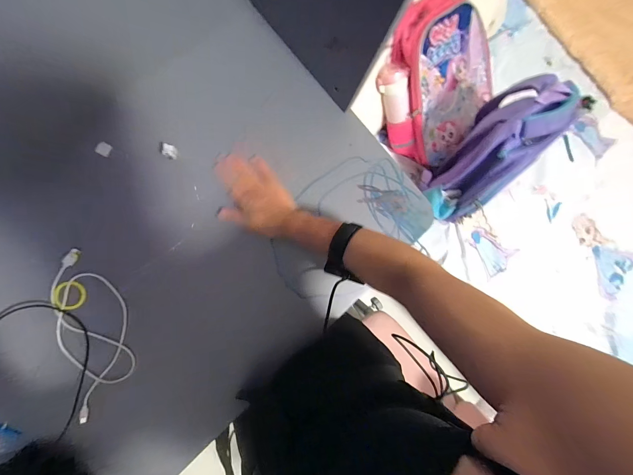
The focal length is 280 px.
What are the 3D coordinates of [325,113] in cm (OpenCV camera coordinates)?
(1.5, -22.1, 50.2)

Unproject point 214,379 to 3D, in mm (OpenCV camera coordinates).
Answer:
(-169, 235, 465)

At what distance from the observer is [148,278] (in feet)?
1.511

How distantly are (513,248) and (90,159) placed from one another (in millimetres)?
1097

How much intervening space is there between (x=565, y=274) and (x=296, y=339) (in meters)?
0.892

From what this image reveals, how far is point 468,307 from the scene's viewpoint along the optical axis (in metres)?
0.279

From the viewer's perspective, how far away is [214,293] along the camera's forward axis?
0.485 metres

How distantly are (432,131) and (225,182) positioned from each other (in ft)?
1.766

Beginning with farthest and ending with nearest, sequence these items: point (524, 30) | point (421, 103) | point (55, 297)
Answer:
point (524, 30) > point (421, 103) > point (55, 297)

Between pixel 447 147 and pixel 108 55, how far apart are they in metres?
0.730

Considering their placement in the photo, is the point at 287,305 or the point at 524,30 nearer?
the point at 287,305

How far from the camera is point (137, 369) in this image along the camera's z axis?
446 millimetres

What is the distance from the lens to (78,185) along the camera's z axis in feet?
1.438

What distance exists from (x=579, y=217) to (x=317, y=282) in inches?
35.56

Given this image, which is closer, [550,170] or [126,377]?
[126,377]

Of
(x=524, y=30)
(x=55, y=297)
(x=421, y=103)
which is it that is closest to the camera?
(x=55, y=297)

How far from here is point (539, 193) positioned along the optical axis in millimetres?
862

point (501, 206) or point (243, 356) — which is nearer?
point (243, 356)

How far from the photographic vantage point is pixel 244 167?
0.472m

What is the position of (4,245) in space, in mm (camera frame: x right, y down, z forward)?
(-462, 12, 415)

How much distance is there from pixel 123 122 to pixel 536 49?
113.4cm

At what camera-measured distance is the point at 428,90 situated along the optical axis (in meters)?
0.664

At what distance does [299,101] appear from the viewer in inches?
19.71
